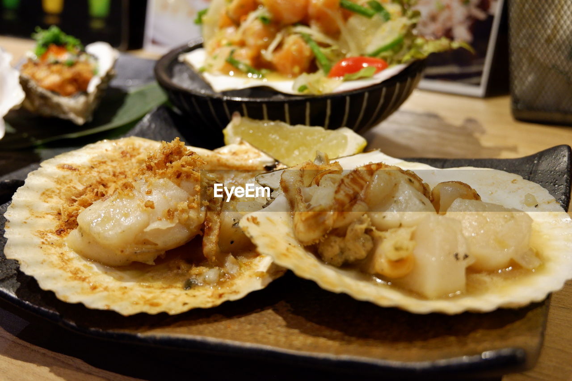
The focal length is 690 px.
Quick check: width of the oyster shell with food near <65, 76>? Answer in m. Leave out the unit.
0.064

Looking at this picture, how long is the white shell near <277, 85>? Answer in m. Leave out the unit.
0.121

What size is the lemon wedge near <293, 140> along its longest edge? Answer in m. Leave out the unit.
0.070

